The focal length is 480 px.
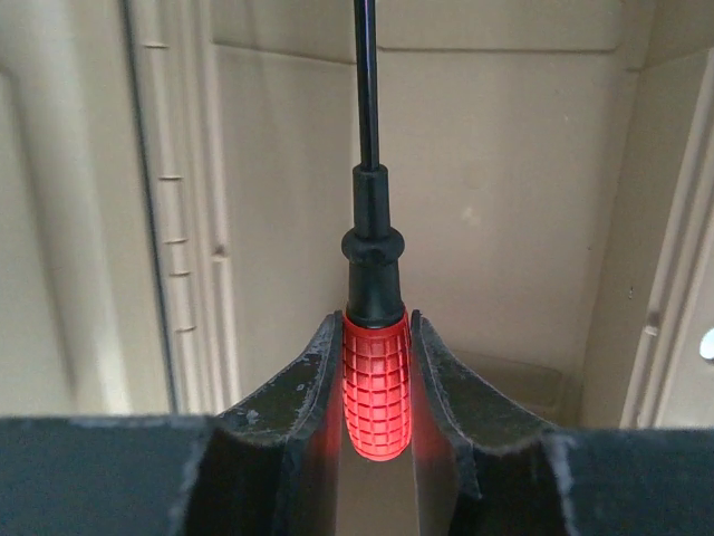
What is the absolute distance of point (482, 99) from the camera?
32.2 cm

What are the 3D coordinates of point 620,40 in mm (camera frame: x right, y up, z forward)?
(161, 138, 281)

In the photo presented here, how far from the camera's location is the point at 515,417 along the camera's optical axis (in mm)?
74

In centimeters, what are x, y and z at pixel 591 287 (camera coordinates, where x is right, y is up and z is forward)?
(16.8, -1.4, 33.3)

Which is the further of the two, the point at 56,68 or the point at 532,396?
the point at 532,396

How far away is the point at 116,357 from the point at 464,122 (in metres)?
0.26

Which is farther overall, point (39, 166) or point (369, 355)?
point (39, 166)

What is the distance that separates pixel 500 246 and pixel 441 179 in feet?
0.22

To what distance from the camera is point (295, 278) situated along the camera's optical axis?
0.32 meters

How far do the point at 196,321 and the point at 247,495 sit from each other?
23.4 cm

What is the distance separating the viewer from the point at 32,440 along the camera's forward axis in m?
0.04

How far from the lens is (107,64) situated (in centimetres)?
20.8

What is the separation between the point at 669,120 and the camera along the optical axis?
0.619ft

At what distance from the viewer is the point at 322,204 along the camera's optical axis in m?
0.34

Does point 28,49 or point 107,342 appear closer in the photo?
point 28,49

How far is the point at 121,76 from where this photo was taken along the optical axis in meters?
0.21

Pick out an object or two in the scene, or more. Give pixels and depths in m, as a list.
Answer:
- red gridded handle (376,385): 0.090 m
- thin black shaft (366,78): 0.109 m

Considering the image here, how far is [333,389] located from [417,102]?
0.29 m
